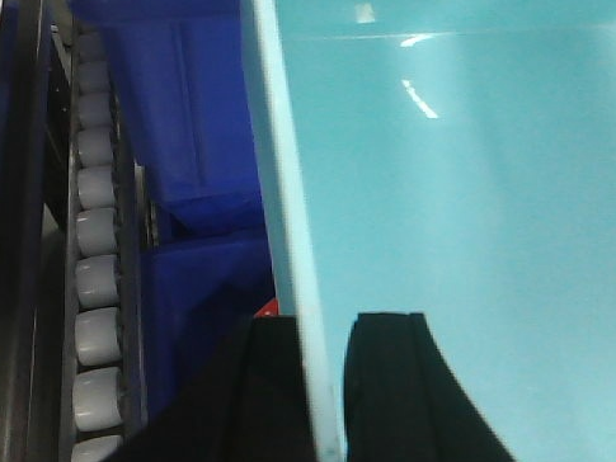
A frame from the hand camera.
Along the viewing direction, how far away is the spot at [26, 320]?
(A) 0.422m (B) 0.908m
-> A
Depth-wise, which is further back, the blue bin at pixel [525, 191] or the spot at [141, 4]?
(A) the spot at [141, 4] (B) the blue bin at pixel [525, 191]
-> A
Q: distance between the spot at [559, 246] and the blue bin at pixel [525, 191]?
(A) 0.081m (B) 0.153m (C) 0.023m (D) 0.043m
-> C
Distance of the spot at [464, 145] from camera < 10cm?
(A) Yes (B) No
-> B
